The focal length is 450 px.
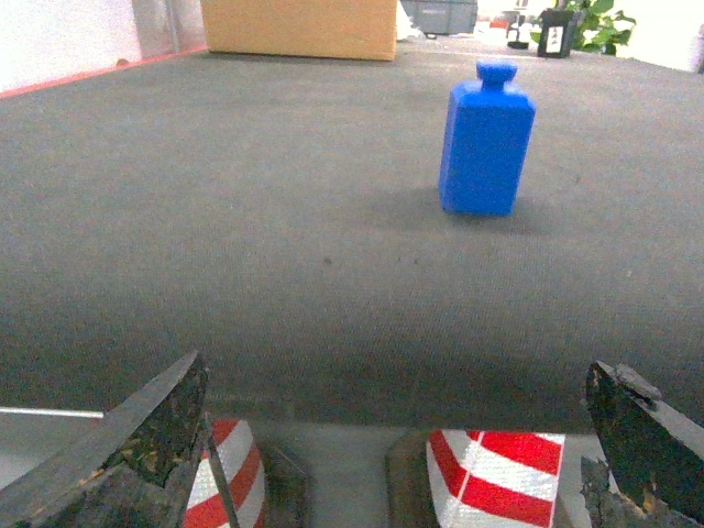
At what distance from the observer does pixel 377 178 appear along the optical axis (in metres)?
0.341

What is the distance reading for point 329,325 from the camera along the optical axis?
0.686 feet

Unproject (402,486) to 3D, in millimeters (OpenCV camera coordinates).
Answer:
(78, 417, 872)

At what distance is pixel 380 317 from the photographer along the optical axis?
0.211m

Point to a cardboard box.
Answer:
(299, 26)

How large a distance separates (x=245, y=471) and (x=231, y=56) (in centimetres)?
90.3

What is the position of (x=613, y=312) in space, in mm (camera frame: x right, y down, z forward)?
(122, 18, 215)

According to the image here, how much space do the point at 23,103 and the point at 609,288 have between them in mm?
659

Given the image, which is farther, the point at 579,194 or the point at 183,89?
the point at 183,89

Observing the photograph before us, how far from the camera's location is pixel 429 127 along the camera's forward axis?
1.610 ft

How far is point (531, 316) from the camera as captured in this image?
0.213 m

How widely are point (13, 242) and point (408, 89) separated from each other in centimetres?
59.7

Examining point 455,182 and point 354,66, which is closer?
point 455,182

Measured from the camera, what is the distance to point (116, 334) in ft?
0.686

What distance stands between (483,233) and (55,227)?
0.252 metres

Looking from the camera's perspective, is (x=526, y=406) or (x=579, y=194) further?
(x=579, y=194)

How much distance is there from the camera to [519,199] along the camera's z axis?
311mm

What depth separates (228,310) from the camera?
0.211 meters
